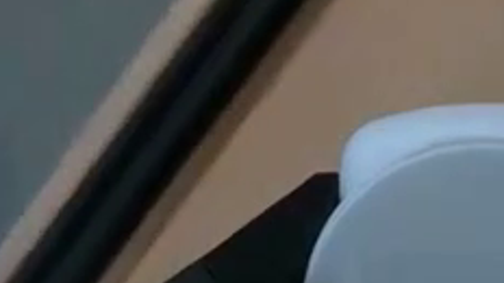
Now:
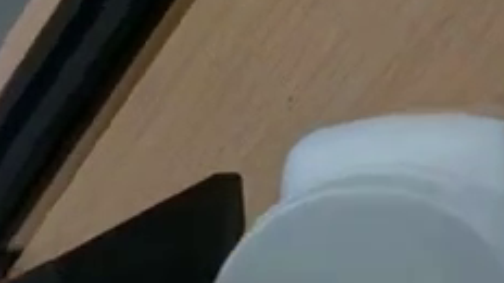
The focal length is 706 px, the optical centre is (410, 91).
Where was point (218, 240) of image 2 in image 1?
on the gripper
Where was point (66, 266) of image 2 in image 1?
on the gripper
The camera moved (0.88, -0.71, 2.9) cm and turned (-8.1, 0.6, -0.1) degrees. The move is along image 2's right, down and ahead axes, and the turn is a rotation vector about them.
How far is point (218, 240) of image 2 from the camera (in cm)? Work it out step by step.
Match in image 1: it moves with the camera, so can't triangulate
Depth by eye: about 9.3 cm
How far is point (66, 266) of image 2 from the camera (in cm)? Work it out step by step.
Match in image 1: it moves with the camera, so can't triangulate
Depth by eye: about 7.3 cm
